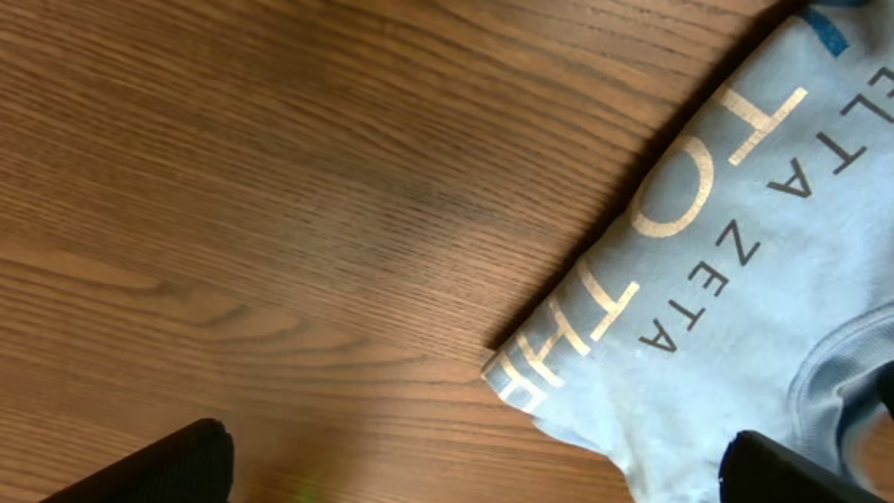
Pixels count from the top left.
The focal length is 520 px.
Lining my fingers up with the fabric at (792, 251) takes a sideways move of 113mm right.
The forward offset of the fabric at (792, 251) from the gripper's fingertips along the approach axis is 99mm.
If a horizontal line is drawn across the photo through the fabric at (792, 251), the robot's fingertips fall below it.
